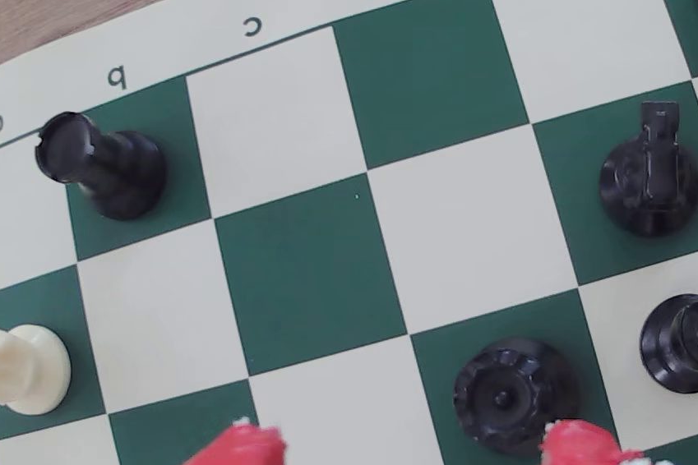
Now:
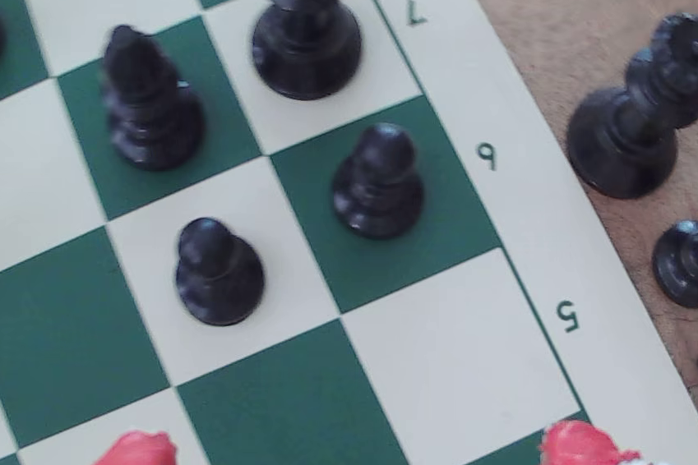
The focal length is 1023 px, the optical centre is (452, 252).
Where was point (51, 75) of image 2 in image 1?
out of view
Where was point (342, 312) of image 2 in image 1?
out of view
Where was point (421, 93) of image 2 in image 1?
out of view
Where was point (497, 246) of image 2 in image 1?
out of view
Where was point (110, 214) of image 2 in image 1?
out of view
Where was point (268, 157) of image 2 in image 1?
out of view
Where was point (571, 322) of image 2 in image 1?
out of view
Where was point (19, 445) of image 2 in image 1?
out of view
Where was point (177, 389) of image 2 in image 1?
out of view
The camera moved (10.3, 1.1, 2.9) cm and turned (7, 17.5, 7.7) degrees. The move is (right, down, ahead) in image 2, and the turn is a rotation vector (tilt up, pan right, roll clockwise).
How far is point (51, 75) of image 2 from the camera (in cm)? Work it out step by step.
Match in image 1: out of view, so can't triangulate
Depth ≈ 20.9 cm
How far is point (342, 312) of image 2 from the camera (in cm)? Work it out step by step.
Match in image 1: out of view, so can't triangulate
Depth ≈ 20.6 cm
